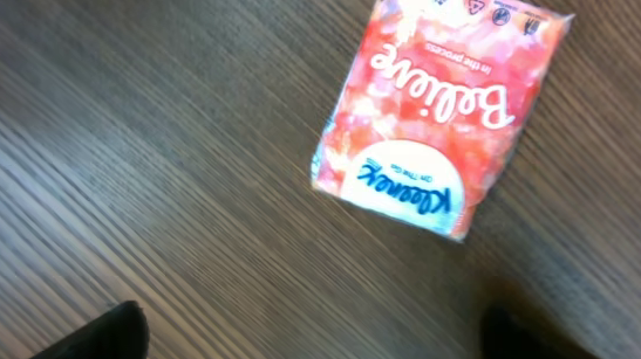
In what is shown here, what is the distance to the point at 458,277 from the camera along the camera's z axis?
0.509 feet

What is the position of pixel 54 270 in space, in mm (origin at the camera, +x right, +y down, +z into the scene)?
(-124, 43, 174)

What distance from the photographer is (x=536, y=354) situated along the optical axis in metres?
0.074

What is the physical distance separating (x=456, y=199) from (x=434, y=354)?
0.084 meters

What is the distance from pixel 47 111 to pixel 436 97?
157 millimetres

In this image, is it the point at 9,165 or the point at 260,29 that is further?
the point at 9,165

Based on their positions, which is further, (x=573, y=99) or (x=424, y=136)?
(x=573, y=99)

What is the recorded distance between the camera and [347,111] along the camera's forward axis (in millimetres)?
121

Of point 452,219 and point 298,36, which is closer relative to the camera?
point 452,219

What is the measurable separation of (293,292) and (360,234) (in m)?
0.040

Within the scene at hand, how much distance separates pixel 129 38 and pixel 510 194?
0.527 feet

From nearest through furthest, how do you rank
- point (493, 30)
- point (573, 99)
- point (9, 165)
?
point (493, 30), point (573, 99), point (9, 165)

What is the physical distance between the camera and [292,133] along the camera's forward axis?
15.0 centimetres

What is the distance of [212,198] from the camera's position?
15.9 centimetres

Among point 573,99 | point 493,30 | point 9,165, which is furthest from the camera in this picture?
point 9,165

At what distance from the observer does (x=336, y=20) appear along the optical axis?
0.141 metres

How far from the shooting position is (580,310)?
0.153 m

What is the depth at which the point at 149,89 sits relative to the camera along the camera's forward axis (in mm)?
152

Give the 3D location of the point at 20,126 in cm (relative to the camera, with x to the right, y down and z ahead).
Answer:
(-12.9, -2.3, 16.1)

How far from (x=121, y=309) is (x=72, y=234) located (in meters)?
0.107

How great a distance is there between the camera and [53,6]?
150 mm

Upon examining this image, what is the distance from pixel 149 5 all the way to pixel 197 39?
2.2 cm

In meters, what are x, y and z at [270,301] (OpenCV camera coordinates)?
(-0.022, 0.054, 0.166)
